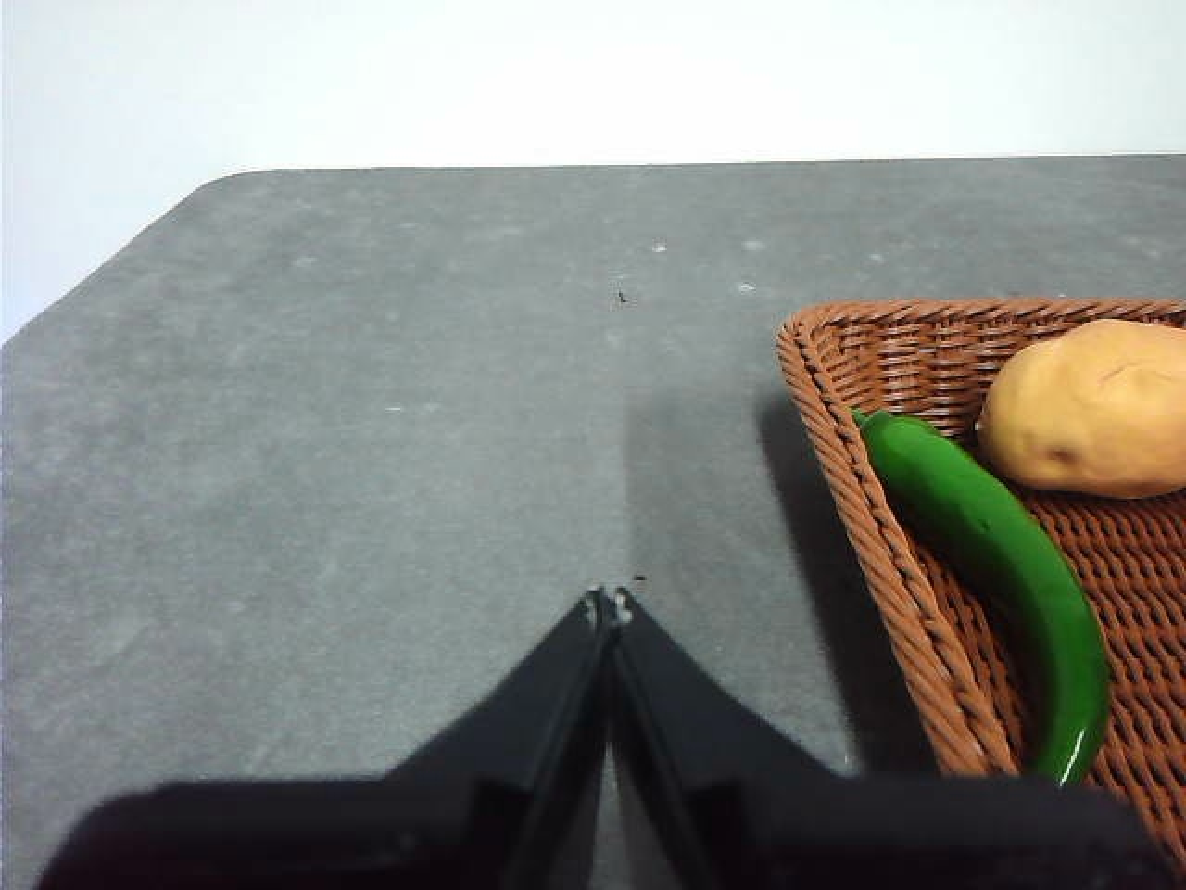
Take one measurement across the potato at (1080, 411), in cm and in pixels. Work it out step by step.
Real size: about 6.2 cm
Opposite edges: (1080, 325), (1080, 492)
Size in pixels = 492 - 325 = 167 px
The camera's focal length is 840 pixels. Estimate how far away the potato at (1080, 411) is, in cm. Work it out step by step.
Depth = focal length * real size / size in pixels = 840 * 6.2 / 167 = 31.2 cm
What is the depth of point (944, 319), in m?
0.347
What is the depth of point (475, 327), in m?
0.467
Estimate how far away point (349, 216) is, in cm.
62.7
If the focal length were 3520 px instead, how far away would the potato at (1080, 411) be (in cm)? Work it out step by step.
Depth = focal length * real size / size in pixels = 3520 * 6.2 / 167 = 130.7 cm
